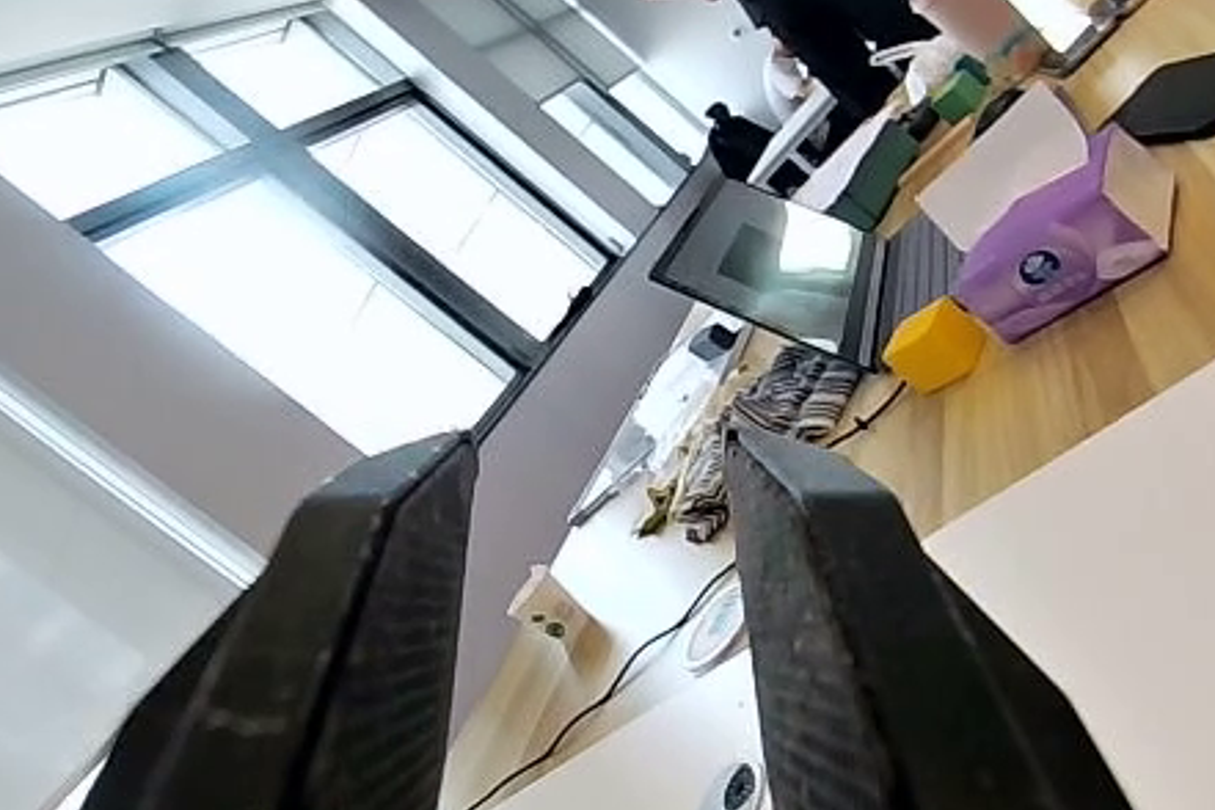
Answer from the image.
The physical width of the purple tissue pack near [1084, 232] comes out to 3.2in.
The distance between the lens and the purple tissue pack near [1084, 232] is 21.0in.
